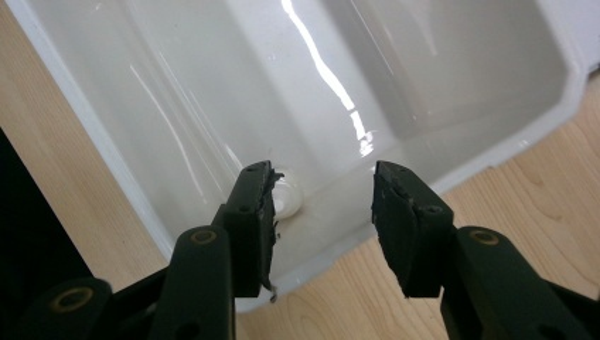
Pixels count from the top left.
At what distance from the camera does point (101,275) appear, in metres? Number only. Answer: 0.242
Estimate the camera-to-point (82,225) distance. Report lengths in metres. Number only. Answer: 0.241
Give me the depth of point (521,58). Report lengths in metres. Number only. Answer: 0.143
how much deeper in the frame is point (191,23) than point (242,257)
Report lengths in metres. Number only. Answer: 0.158
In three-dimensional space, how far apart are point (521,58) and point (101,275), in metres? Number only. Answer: 0.310
